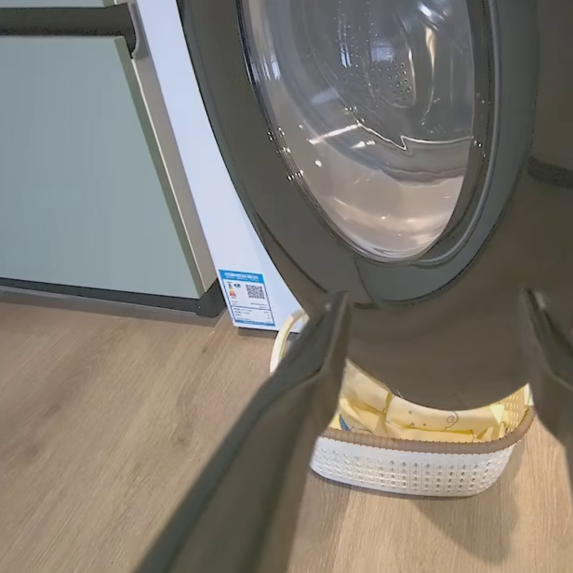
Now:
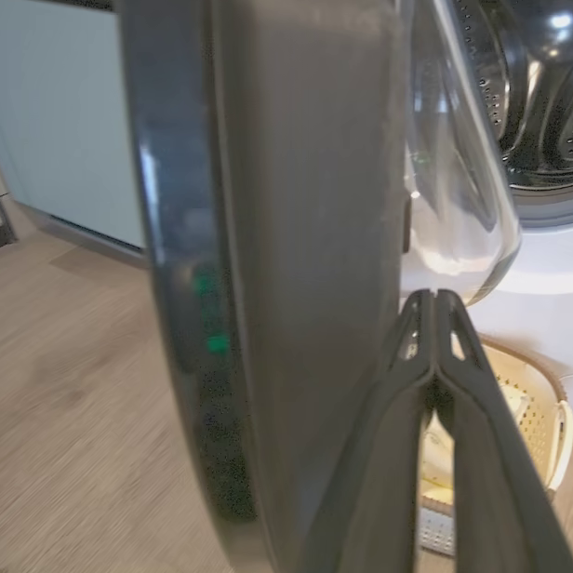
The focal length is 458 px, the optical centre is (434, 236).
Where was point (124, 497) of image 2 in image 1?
[112, 533]
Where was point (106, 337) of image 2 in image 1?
[50, 385]
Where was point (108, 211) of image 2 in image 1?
[20, 254]
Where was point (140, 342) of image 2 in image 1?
[89, 381]
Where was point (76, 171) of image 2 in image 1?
out of view
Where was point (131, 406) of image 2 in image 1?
[96, 446]
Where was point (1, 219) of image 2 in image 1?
out of view
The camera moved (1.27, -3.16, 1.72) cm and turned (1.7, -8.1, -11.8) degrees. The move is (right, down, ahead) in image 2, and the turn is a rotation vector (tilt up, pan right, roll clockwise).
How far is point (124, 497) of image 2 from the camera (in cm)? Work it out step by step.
Same point in image 1: (112, 533)
Lens distortion: too large to triangulate
Depth by eye ≈ 54.2 cm
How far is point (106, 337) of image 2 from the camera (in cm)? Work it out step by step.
Same point in image 1: (50, 385)
Lens distortion: too large to triangulate
Depth by eye ≈ 73.4 cm
